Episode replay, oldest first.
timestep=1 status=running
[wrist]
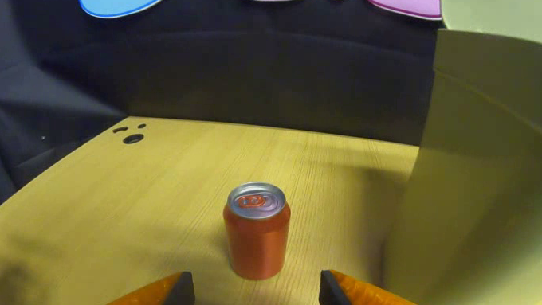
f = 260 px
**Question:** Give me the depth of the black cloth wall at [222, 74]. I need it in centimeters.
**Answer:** Close to 52.9 cm.

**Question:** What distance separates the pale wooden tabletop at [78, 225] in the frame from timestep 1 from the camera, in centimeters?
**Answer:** Roughly 31.0 cm.

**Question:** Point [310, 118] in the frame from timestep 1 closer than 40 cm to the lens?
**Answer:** No

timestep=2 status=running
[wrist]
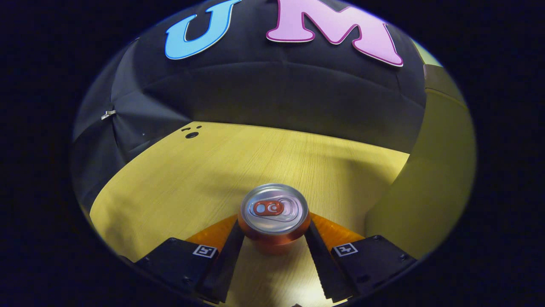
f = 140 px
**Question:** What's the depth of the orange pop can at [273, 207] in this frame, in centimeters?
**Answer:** Maybe 9.8 cm.

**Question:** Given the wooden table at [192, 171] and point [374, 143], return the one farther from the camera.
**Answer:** Farther: point [374, 143]

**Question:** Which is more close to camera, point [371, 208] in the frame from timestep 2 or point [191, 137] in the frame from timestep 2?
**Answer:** Point [371, 208] in the frame from timestep 2 is closer to the camera.

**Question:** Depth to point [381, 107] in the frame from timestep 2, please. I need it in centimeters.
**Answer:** 27.3 cm from the camera.

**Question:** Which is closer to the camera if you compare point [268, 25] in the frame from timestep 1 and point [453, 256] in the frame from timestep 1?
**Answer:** Point [453, 256] in the frame from timestep 1 is nearer the lens.

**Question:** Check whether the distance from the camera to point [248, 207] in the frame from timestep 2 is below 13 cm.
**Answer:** Yes

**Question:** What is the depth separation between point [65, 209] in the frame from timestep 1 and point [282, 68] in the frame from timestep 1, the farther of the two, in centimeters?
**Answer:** About 14.6 cm.

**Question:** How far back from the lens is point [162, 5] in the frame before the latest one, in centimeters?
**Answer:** The depth is 40.0 cm.

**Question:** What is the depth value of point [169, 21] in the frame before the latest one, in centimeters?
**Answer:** Depth: 42.8 cm.

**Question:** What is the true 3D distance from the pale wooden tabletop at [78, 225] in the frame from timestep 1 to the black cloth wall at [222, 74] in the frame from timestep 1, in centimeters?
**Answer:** The distance is about 44.1 cm.

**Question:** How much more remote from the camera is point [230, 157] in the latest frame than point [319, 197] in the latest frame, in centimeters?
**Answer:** It's 10.7 cm farther away.

